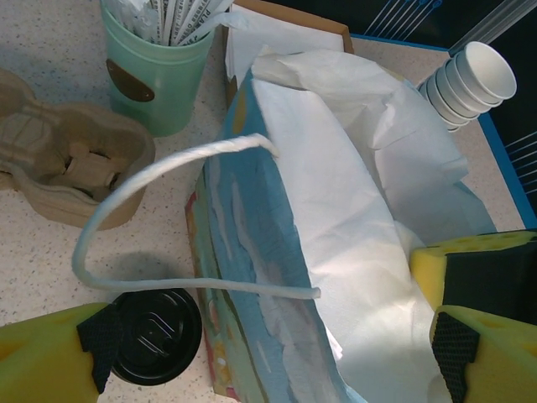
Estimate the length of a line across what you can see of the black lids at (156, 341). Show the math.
True size ≈ 8.2 cm
Opposite edges: (156, 385), (158, 290)
Size in pixels = sqrt((158 - 156)^2 + (385 - 290)^2) = 95 px
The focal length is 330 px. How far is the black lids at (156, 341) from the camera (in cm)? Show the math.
Distance = focal length * true size / size in pixels = 330 * 8.2 / 95 = 28.5 cm
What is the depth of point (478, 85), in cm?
39.8
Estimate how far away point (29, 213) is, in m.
0.34
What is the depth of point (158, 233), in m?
0.38
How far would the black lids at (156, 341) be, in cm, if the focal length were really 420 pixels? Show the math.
Distance = focal length * true size / size in pixels = 420 * 8.2 / 95 = 36.3 cm
